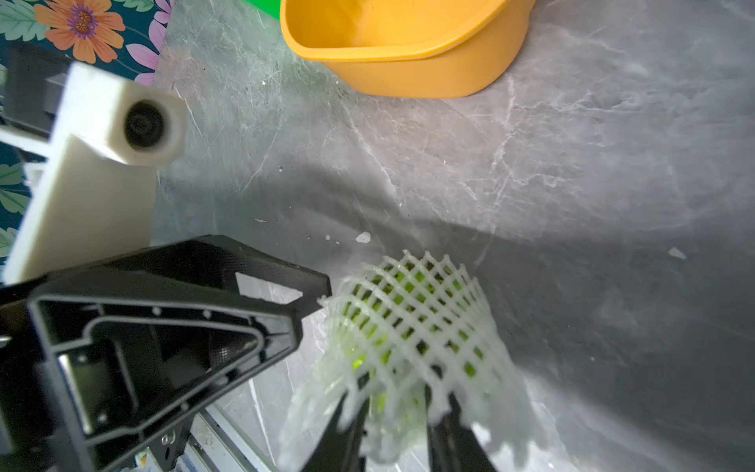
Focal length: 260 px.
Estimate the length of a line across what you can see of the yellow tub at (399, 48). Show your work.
Real size ~ 13.9 cm
Edge pixels: (291, 49), (519, 49)
Size in pixels = 519 - 291 = 228 px
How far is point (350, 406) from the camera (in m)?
0.07
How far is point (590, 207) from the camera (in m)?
0.14
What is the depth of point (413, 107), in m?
0.20
